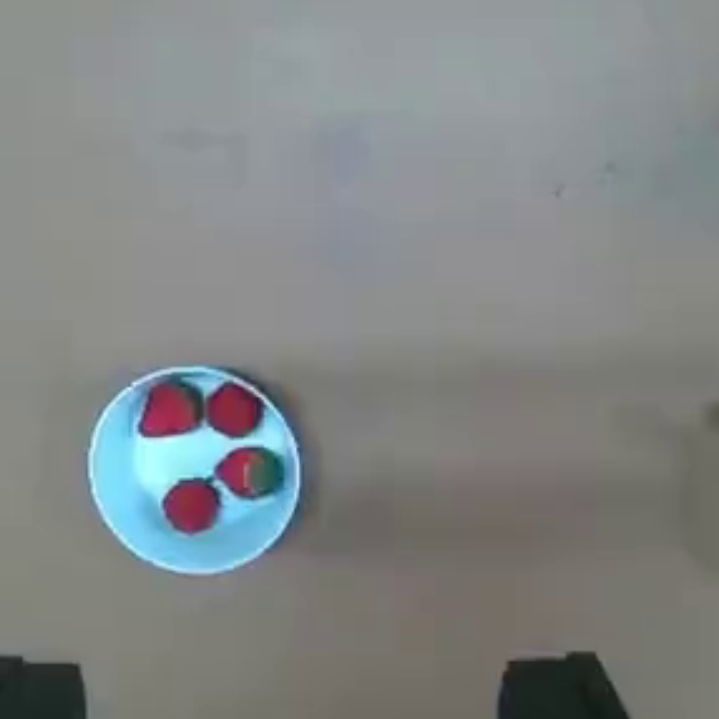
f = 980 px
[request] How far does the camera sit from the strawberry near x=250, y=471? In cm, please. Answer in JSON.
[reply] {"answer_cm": 55.1}
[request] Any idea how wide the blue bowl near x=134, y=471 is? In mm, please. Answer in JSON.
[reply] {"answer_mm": 121}
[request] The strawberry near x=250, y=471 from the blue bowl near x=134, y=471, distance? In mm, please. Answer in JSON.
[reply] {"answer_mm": 75}
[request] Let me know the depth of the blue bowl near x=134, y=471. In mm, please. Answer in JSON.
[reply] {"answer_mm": 575}
